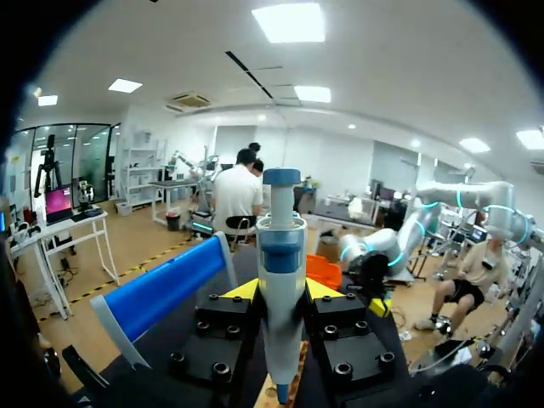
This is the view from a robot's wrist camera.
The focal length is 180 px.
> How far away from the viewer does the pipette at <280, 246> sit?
Around 0.3 feet.
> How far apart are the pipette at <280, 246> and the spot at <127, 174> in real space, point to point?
The distance is about 14.9 feet.
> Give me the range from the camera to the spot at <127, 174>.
I'd estimate 9.5 feet.
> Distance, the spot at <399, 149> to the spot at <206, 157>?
17.6 feet
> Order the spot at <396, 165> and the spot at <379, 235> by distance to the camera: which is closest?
I'd say the spot at <379, 235>.
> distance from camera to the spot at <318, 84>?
The spot at <318, 84> sits about 7.5 feet away.
